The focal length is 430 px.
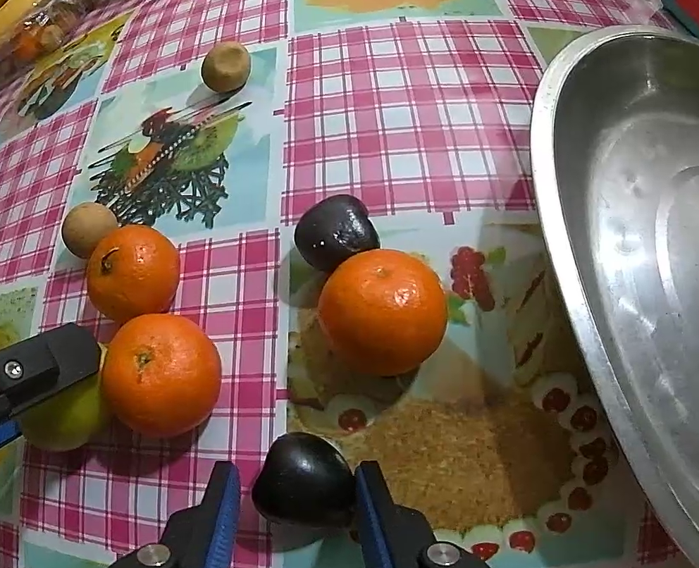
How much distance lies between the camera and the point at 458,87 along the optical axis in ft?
0.57

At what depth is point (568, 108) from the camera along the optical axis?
5.21 inches

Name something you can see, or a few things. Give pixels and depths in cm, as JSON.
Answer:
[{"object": "steel bowl", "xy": [611, 111], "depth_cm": 15.0}, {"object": "small dark fruit", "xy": [302, 484], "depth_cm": 10.3}]

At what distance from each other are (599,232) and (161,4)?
323 millimetres

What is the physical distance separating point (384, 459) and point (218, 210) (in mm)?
115

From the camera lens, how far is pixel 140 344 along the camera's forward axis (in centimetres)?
11.6

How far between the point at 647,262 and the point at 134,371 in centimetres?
17.8

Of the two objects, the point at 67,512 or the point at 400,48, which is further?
the point at 400,48

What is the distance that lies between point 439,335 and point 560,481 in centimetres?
6.1

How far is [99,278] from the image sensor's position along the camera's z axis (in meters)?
0.13

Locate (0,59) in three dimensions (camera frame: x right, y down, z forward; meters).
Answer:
(-0.306, -0.234, 0.266)

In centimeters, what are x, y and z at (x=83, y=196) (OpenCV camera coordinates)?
(-13.5, -5.2, 19.2)

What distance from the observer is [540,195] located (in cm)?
11.4

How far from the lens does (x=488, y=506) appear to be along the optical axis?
11.3cm

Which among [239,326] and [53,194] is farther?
[53,194]

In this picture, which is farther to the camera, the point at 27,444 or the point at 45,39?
the point at 45,39

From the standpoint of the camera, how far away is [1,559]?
120mm

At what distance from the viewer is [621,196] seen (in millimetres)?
144
